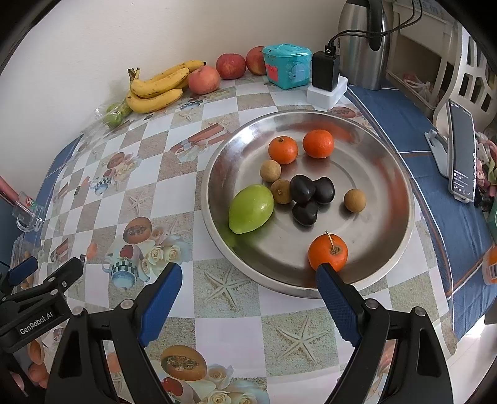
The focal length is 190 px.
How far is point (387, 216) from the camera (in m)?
0.174
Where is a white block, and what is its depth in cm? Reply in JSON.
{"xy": [324, 98], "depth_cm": 26.7}
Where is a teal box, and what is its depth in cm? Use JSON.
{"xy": [287, 67], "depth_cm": 27.7}
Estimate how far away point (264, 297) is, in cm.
17.0
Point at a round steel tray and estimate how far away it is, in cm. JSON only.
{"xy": [388, 236], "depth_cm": 15.9}
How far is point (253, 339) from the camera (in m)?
0.152
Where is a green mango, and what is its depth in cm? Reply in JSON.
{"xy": [251, 208], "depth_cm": 18.1}
